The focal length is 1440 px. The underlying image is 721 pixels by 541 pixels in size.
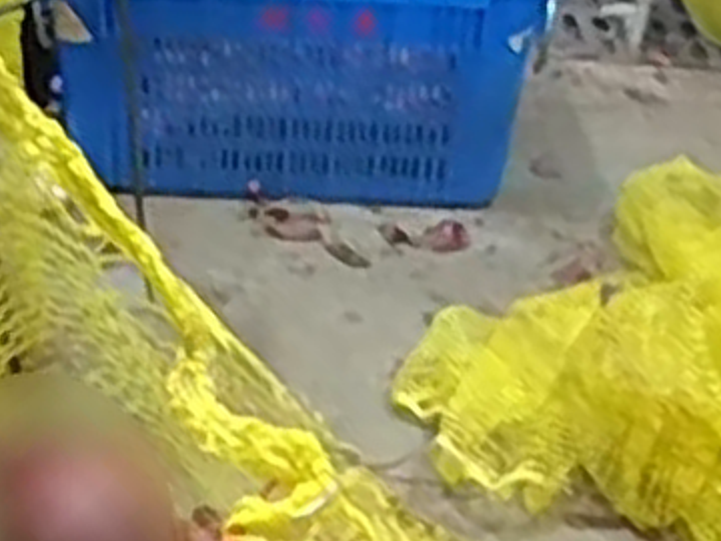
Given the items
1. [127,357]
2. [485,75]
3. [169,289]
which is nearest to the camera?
[169,289]

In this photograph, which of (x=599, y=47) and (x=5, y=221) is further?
(x=599, y=47)

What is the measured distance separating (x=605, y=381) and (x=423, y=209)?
1.753 feet

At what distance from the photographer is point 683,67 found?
2386 millimetres

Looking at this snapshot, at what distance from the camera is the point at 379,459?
146.1 centimetres

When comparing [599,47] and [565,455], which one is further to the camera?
[599,47]

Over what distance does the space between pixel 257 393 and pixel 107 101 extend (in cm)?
128.0

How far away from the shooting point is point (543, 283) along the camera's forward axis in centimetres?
171.2

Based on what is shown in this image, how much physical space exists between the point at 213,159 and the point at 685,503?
74.1cm

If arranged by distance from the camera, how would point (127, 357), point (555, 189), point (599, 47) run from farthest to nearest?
point (599, 47)
point (555, 189)
point (127, 357)

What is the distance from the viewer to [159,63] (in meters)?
1.686

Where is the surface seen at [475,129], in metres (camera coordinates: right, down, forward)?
(0.143, -0.177, 1.796)

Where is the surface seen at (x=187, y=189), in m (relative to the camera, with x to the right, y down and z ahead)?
(-0.216, -0.101, 1.778)

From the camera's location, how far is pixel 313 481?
0.428m

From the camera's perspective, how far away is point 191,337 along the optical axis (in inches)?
18.76

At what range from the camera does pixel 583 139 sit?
2099mm

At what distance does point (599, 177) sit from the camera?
2002 mm

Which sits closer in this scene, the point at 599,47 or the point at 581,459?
the point at 581,459

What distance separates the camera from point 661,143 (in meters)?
2.088

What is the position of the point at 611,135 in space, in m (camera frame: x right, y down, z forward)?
(0.366, -0.199, 2.121)

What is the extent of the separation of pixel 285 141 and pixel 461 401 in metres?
0.490

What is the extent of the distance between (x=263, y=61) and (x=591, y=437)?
2.035 feet

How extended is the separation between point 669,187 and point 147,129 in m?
0.653
